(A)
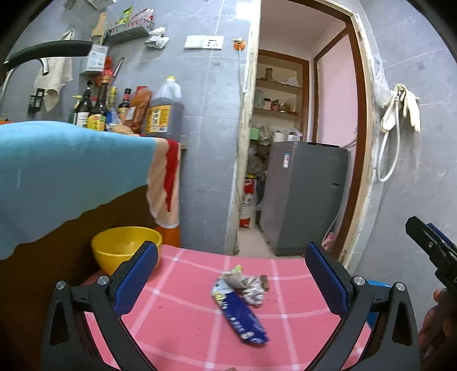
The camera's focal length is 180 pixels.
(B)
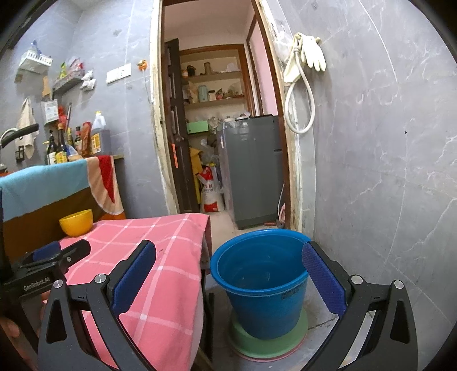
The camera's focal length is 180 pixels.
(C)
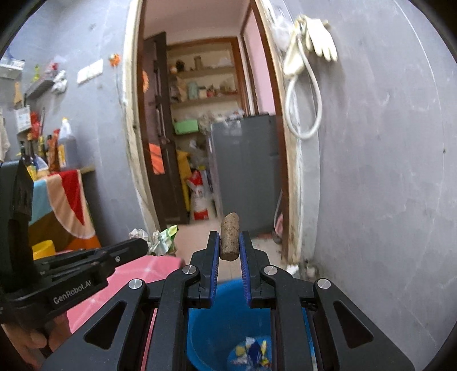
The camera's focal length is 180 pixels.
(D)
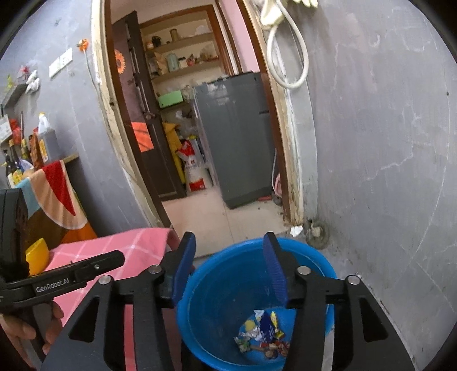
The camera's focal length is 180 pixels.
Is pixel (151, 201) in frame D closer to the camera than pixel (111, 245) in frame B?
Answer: no
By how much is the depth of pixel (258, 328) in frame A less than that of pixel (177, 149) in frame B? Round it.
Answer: 138 centimetres
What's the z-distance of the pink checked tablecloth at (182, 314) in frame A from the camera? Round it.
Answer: 20 centimetres
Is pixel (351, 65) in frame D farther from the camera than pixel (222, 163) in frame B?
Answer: no
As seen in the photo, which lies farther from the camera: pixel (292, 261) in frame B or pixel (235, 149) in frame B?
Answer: pixel (235, 149) in frame B
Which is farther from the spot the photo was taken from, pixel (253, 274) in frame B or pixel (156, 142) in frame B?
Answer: pixel (156, 142) in frame B
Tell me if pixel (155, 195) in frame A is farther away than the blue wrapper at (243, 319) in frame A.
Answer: yes
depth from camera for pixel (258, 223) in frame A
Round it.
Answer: 168 centimetres
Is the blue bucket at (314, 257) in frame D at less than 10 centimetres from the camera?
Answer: no
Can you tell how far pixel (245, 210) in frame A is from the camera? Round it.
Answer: 160 centimetres
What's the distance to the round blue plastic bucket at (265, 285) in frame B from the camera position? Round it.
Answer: 52 centimetres
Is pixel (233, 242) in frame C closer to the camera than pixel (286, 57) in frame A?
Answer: yes
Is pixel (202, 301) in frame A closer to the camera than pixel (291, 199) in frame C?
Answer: yes
